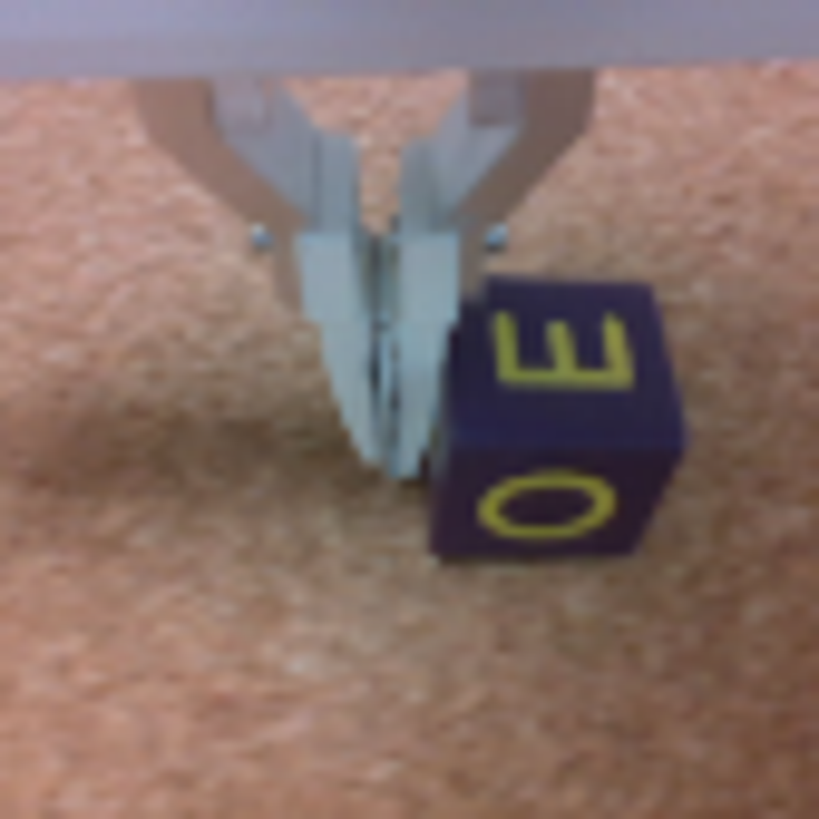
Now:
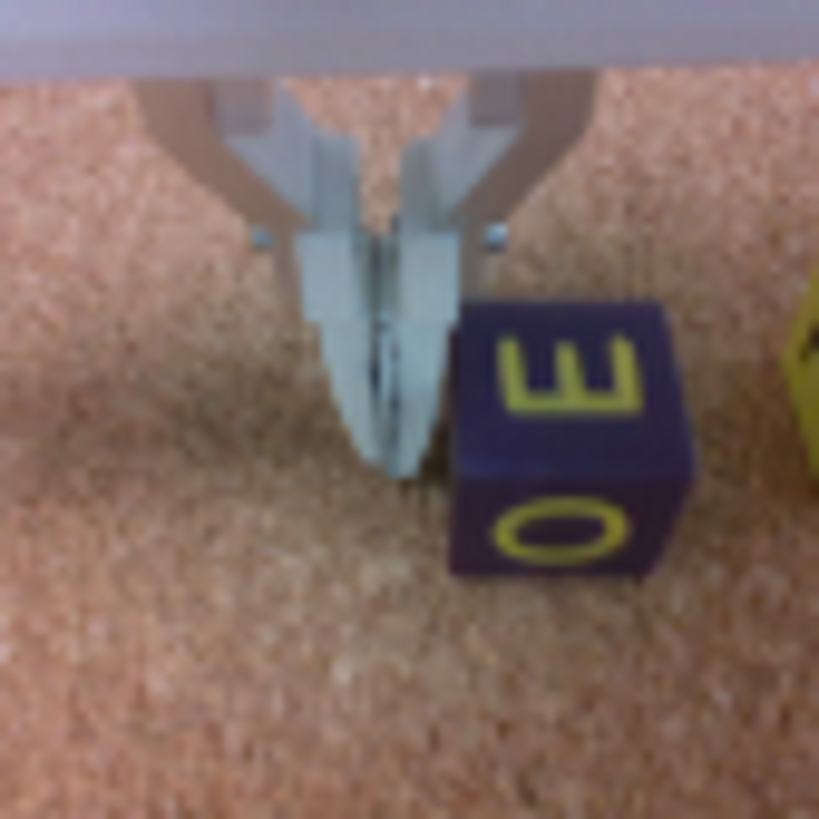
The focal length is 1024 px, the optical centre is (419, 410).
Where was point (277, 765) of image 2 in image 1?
[707, 693]
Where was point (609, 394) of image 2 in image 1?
moved
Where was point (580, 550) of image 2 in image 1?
moved
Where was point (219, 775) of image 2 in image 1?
[651, 696]
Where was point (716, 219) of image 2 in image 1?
out of view
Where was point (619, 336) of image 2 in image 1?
moved
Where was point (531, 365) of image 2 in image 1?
moved
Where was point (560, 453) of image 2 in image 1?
moved
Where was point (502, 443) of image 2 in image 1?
moved
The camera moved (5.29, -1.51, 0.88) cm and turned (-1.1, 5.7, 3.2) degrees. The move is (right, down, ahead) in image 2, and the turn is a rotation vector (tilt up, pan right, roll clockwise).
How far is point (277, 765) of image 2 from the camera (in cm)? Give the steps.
In image 1: (707, 693)
Lens distortion: small
With the camera's turn undone = (707, 693) rotated by (1.1, -5.7, -3.2) degrees = (613, 652)
Disparity in x = 613 - 277 = 336 px
Pixels from centre = 613 - 419 = 194 px
Depth = (focal length · move right - pixels from centre · move ahead) / disparity = (1024 · 5.29 - 194 · 0.88) / 336 = (5416.96 - 170.72) / 336 = 5246.24 / 336 = 15.6 cm
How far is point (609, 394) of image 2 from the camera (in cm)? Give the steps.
In image 1: it moved, so can't triangulate
Depth ≈ 15.8 cm
